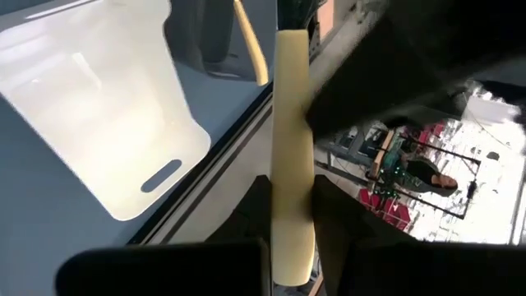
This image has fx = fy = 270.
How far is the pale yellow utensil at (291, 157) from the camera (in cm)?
9.6
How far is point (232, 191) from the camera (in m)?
2.19
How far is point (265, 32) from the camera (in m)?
0.38
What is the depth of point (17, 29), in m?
0.21
